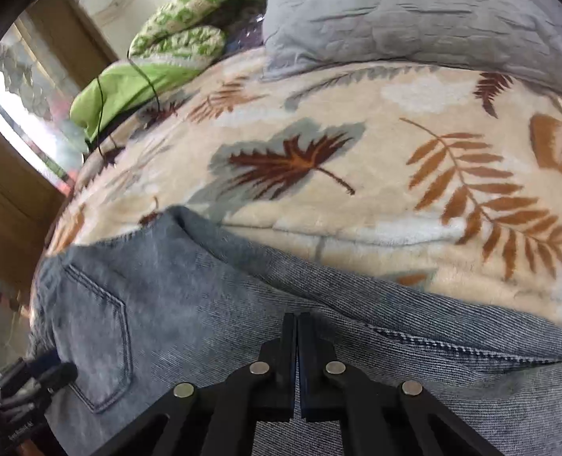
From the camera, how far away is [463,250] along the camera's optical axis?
0.359ft

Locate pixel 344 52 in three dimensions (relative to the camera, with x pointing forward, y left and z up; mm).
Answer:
(280, -86, 259)

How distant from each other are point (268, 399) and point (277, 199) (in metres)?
0.140

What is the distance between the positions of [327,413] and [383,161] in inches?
6.66

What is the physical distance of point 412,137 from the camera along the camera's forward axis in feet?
0.579

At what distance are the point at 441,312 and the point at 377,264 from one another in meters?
0.043

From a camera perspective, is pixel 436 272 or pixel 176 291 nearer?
pixel 436 272

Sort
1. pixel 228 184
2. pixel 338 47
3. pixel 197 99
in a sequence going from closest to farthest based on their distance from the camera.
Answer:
pixel 228 184 → pixel 338 47 → pixel 197 99

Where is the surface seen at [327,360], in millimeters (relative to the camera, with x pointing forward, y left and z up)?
(75, -16, -46)

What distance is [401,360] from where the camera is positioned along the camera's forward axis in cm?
8.9

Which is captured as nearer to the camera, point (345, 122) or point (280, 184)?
point (280, 184)

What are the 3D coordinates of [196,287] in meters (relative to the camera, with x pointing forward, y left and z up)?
(0.140, 0.052, -0.035)

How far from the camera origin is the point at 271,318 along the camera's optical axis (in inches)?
4.68

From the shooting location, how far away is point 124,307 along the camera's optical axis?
15.1 cm

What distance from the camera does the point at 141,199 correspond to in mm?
255

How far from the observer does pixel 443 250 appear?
0.375 ft

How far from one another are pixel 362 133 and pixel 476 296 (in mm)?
161

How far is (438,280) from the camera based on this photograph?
10.6 cm

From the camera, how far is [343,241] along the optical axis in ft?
0.459

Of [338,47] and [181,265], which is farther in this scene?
[338,47]

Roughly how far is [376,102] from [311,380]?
0.255 m

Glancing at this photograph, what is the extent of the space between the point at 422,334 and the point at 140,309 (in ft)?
0.580

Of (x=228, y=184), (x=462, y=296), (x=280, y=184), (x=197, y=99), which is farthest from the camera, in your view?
(x=197, y=99)
